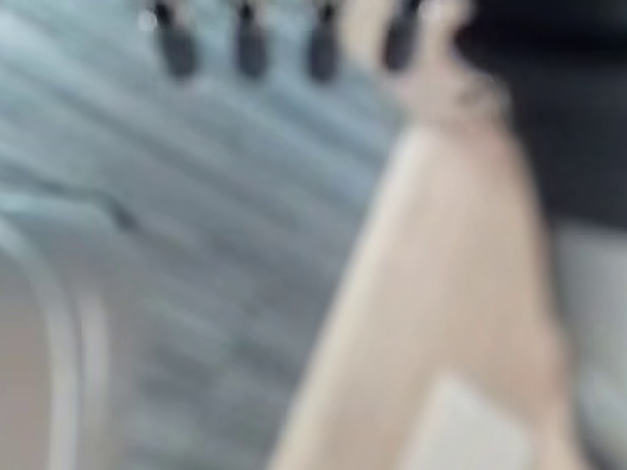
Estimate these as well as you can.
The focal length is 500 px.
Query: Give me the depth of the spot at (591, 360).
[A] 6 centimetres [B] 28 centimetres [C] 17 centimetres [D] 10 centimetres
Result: [D] 10 centimetres
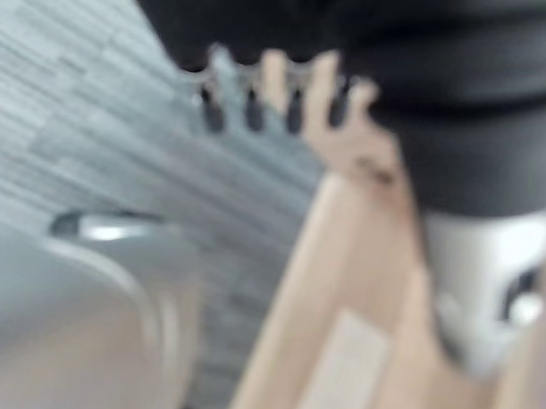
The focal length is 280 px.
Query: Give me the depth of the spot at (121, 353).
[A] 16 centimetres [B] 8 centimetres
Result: [A] 16 centimetres
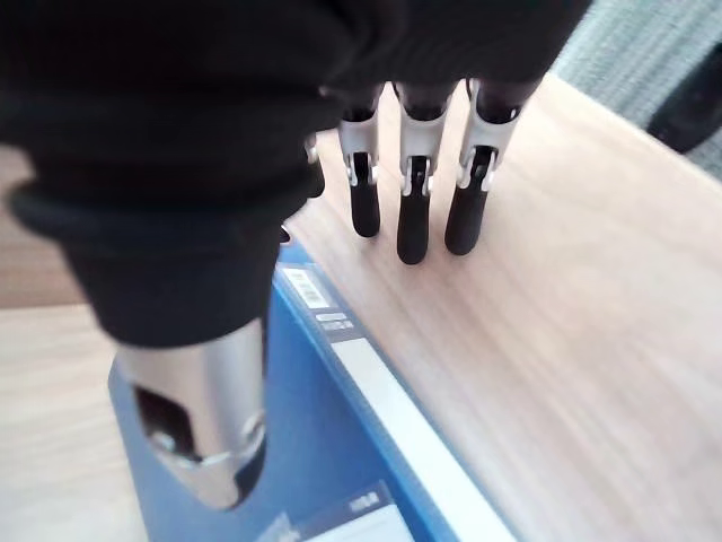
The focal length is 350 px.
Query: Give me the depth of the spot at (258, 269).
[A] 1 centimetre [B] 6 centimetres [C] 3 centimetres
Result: [B] 6 centimetres
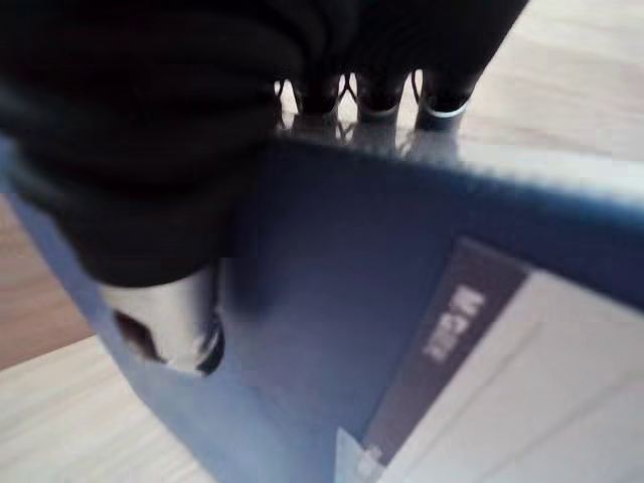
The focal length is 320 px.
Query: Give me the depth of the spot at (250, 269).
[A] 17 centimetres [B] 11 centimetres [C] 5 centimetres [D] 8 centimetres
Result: [D] 8 centimetres
